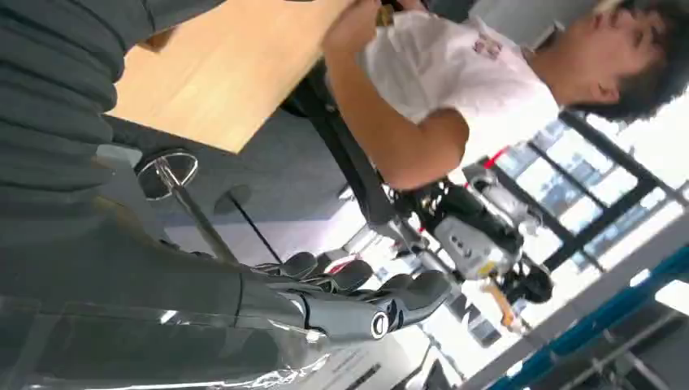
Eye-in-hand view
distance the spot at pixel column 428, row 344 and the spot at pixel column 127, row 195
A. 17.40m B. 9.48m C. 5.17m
C.
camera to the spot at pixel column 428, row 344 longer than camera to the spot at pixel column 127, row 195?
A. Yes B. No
A.
